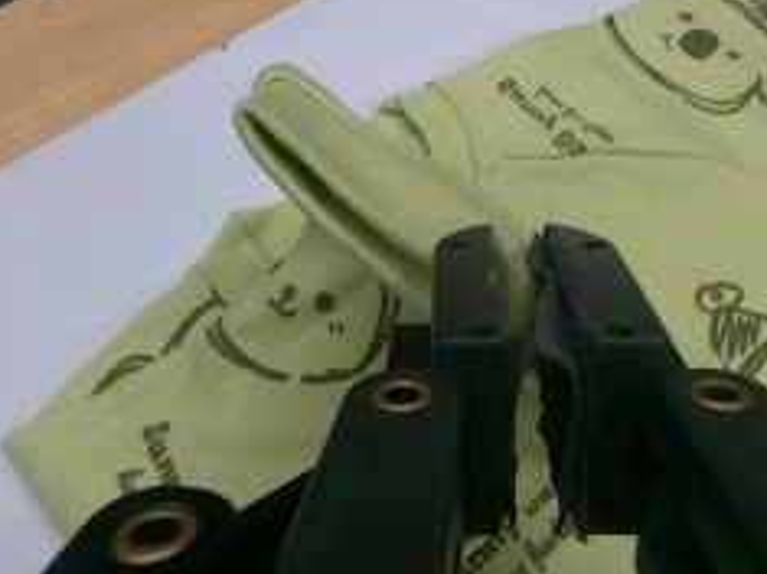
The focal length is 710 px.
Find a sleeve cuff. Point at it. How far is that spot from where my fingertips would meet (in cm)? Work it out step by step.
Where the fingertips would meet: at (533, 329), depth ≈ 11.2 cm
Sleeve cuff: at (334, 171), depth ≈ 13.8 cm
Ahead = object depth - fingertip depth = 13.8 - 11.2 = 2.6 cm
Right of the fingertips ≈ -3.6 cm
Down from the fingertips ≈ -3.0 cm
Straight-line distance = √(ahead² + right² + down²) = √(2.6² + (-3.6)² + (-3.0)²) = 5.4 cm
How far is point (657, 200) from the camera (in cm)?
22.0
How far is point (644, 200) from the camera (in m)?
0.220
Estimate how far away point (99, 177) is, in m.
0.224
